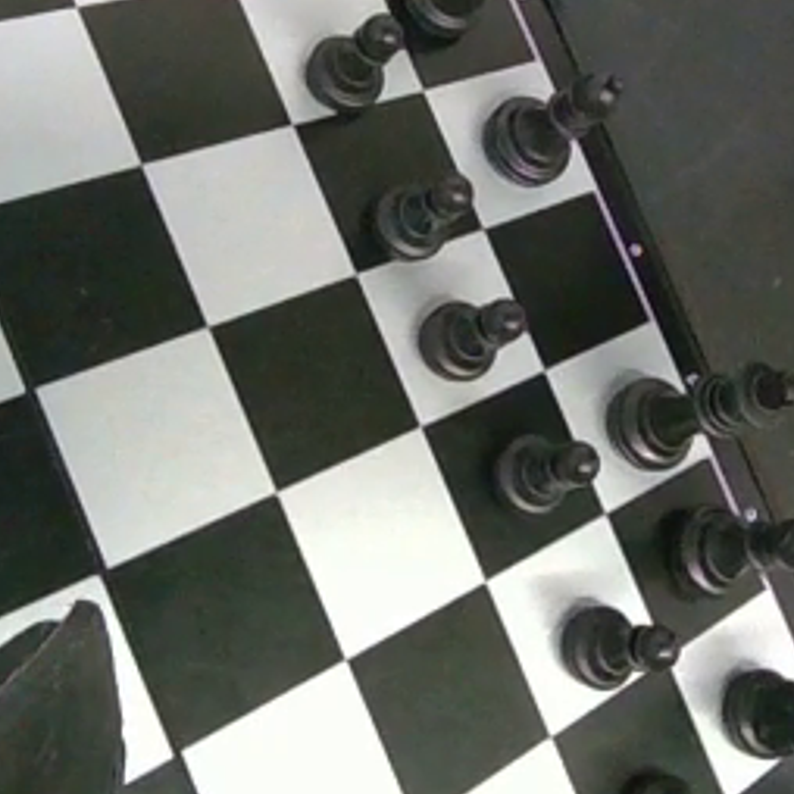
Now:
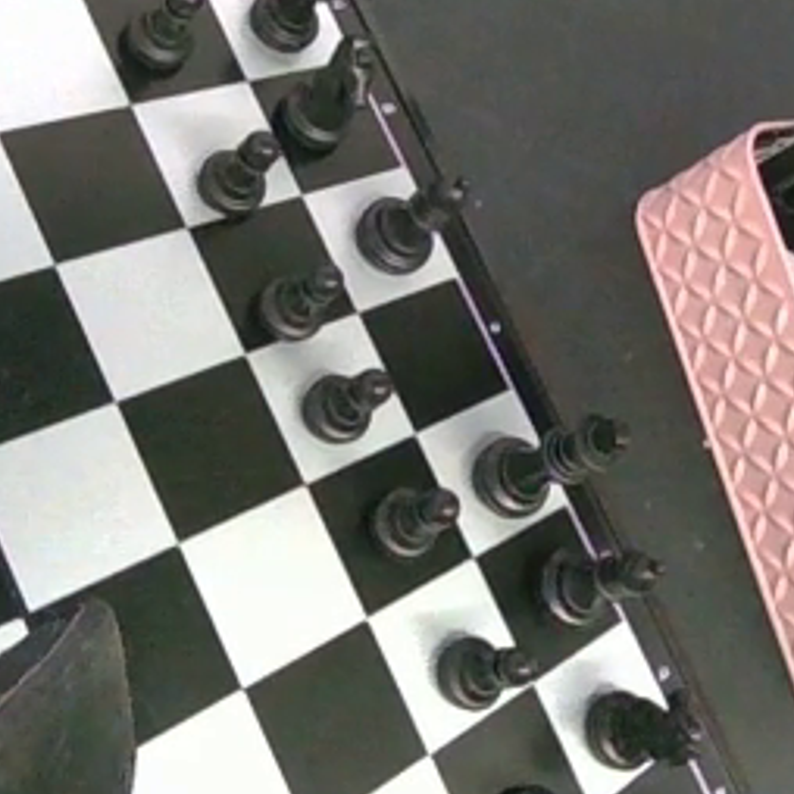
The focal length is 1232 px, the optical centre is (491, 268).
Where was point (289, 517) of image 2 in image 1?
[402, 464]
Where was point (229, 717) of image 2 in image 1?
[330, 691]
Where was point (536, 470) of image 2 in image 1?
[682, 420]
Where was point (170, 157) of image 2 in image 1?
[275, 42]
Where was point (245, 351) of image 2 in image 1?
[356, 271]
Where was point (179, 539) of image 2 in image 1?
[278, 487]
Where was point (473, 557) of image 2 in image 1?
[605, 514]
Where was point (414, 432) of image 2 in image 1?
[543, 370]
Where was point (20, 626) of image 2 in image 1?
[91, 587]
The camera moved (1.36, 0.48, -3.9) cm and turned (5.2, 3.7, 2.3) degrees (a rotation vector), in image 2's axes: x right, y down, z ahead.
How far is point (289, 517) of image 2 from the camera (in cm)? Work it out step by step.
Match in image 1: (402, 464)
Lens distortion: small
With the camera's turn undone = (402, 464) rotated by (-5.2, -3.7, -2.3) degrees = (329, 588)
Disparity in y = 588 - 517 = 71 px
Pixels from centre = 588 - 268 = 320 px
Depth = (focal length * move down - pixels from centre * move ahead) / disparity = (1232 * 0.48 - 320 * (-3.9)) / 71 = (591.36 - (-1248)) / 71 = 1839.36 / 71 = 25.9 cm
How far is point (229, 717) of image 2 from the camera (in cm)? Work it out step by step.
Match in image 1: (330, 691)
Lens distortion: small
With the camera's turn undone = (330, 691) rotated by (-5.2, -3.7, -2.3) degrees = (261, 834)
Disparity in y = 834 - 717 = 117 px
Pixels from centre = 834 - 268 = 566 px
Depth = (focal length * move down - pixels from centre * move ahead) / disparity = (1232 * 0.48 - 566 * (-3.9)) / 117 = (591.36 - (-2207.4)) / 117 = 2798.76 / 117 = 23.9 cm
